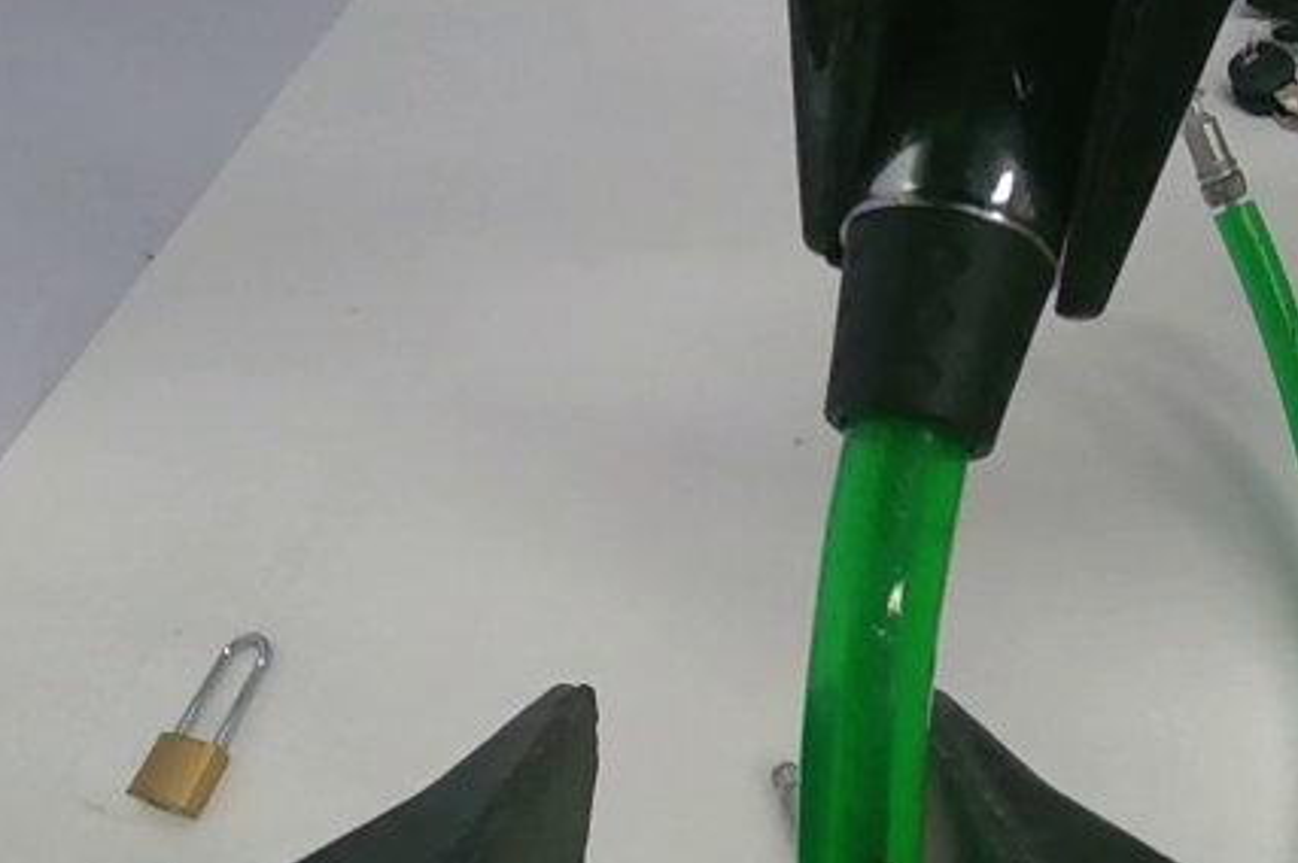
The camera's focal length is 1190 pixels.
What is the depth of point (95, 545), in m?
0.522
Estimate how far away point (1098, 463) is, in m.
0.398
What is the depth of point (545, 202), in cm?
55.2
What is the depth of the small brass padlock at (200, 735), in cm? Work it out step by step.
Actual size ~ 7.4 cm
Opposite edges: (161, 807), (256, 633)
Apparent size = sqrt((256 - 161)**2 + (807 - 633)**2) = 198 px
Depth = focal length * actual size / apparent size = 1190 * 7.4 / 198 = 44.5 cm
